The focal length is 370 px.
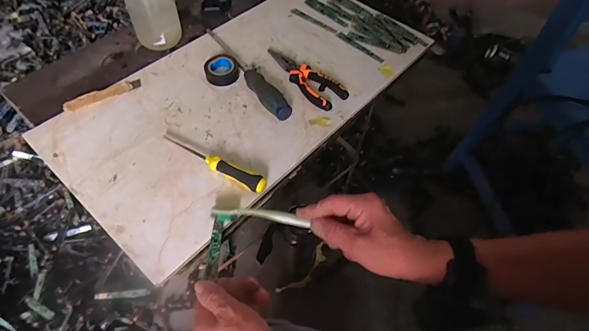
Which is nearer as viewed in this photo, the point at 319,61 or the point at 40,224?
the point at 319,61

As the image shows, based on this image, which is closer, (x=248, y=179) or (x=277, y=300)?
(x=248, y=179)

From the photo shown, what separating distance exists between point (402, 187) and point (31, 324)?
861 millimetres

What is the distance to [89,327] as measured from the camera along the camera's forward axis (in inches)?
28.41

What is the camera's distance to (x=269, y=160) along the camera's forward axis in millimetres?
485

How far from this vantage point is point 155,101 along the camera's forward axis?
53.1cm

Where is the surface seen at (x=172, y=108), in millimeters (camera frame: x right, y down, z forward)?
(-174, -81, 526)

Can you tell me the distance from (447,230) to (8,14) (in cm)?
146.1

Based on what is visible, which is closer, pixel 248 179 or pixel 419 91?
pixel 248 179

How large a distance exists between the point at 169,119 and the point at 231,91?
10.1 centimetres

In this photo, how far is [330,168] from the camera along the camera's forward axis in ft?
3.18

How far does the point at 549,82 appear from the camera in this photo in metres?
0.61

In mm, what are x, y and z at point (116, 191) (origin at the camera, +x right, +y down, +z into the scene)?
(-216, 32, 446)

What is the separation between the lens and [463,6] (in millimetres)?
1129

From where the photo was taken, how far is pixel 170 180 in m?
0.46

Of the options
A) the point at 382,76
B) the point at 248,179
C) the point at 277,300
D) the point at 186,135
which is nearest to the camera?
the point at 248,179

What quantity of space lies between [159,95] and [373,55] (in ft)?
1.13

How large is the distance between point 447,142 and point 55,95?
893mm

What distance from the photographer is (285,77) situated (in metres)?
0.57

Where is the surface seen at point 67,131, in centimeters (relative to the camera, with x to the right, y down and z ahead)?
(-30.1, -4.5, 48.9)

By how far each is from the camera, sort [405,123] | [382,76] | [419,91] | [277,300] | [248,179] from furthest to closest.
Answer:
[419,91]
[405,123]
[277,300]
[382,76]
[248,179]

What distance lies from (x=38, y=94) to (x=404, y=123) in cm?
84.0

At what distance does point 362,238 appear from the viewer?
14.37 inches
